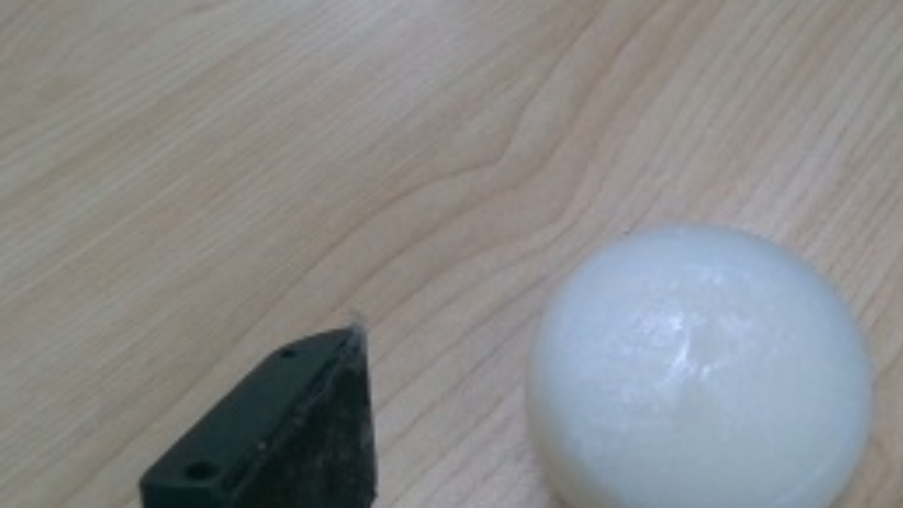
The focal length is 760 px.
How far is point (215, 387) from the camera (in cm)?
17.8
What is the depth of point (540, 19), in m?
0.224
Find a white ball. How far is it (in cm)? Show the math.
Position in the image: (701, 373)
Opposite edges: (526, 395), (869, 395)
Apparent size = 869 - 526 = 343 px
Physical size: about 6.3 cm
Depth = focal length * physical size / apparent size = 760 * 6.3 / 343 = 14.0 cm
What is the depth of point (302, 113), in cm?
21.2
